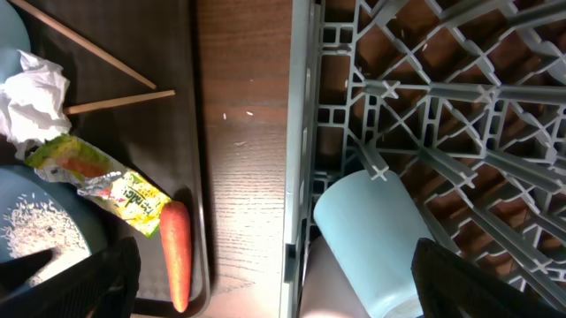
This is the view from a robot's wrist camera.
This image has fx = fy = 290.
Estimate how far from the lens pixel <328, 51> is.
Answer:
Looking through the camera, pixel <328, 51> is about 240 millimetres away.
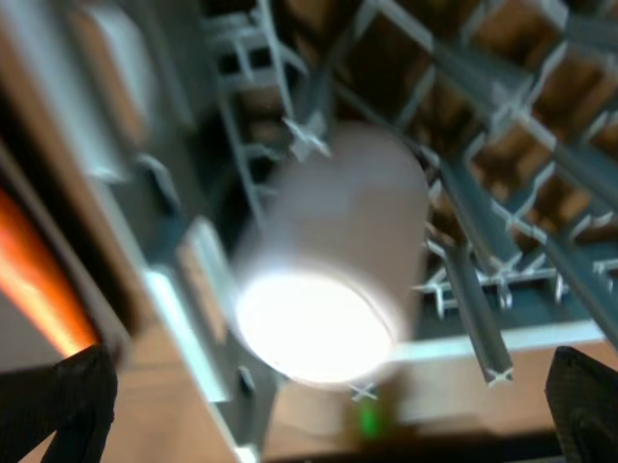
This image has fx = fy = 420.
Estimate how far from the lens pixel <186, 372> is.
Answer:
Looking through the camera, pixel <186, 372> is about 306 millimetres away.
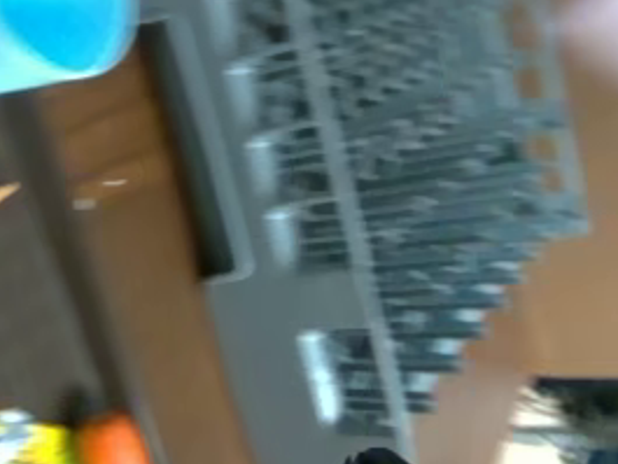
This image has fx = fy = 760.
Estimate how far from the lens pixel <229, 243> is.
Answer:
Looking through the camera, pixel <229, 243> is about 425 millimetres away.
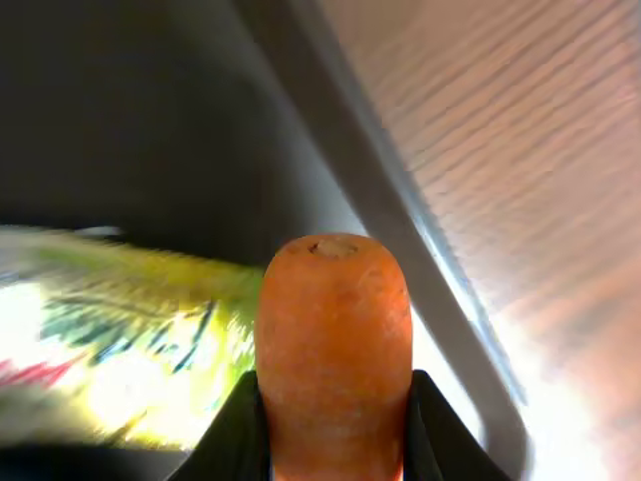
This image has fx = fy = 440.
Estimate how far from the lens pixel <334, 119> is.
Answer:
Looking through the camera, pixel <334, 119> is about 109 millimetres away.
